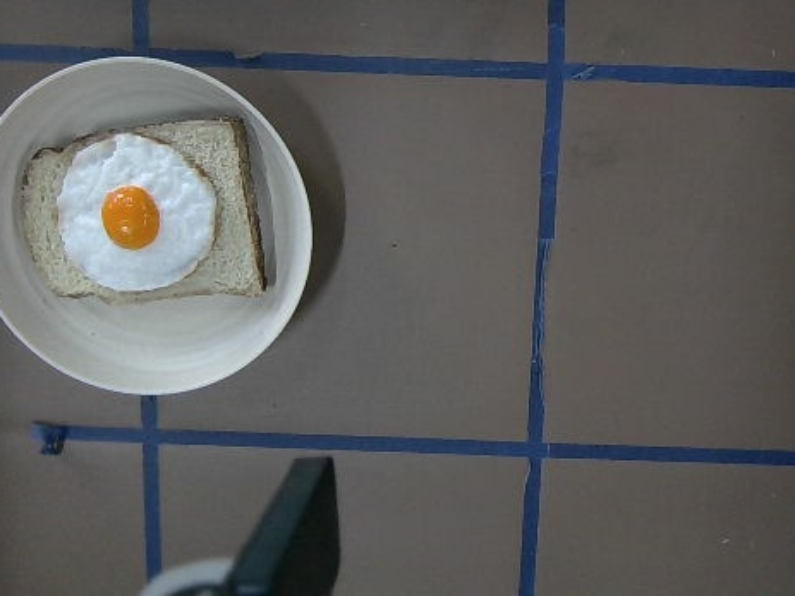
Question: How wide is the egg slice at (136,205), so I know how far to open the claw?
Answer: Close to 3.6in.

